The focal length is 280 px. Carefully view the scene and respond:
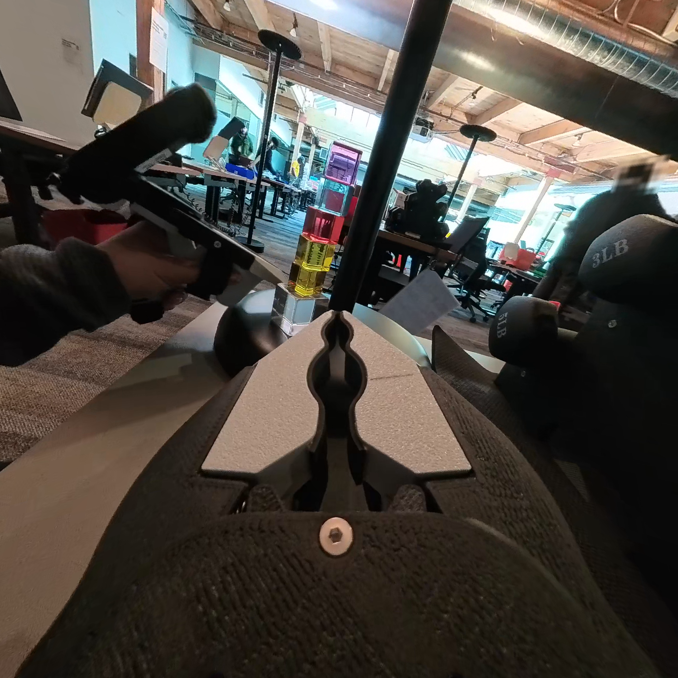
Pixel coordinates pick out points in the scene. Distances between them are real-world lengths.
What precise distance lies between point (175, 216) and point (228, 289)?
7.5 cm

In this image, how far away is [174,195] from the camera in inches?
9.04

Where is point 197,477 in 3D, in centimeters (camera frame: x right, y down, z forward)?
(-3.2, 3.1, 6.4)

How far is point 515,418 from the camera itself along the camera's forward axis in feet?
1.005

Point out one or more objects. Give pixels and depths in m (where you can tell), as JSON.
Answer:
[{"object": "duct", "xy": [550, 47]}, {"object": "pale blue cube", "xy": [335, 194], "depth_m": 1.457}, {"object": "floor pole", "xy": [381, 158], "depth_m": 0.249}, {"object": "purple cube", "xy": [343, 163], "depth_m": 2.331}]

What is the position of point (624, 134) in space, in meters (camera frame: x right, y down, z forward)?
(3.402, -2.437, 3.394)

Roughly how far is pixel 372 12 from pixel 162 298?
13.955 ft

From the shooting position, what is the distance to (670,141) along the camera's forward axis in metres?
3.398

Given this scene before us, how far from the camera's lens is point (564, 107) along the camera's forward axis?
10.792 ft

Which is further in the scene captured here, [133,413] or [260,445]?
[133,413]

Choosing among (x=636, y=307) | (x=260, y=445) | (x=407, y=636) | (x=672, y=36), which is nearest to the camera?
(x=407, y=636)

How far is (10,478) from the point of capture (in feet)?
0.452

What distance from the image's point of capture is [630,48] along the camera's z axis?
254.4 cm

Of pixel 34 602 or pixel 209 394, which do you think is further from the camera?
pixel 209 394

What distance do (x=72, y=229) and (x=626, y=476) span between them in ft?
8.454

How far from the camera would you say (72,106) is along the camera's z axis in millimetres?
4403

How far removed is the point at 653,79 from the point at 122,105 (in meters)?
4.504

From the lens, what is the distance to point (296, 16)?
15.985 feet
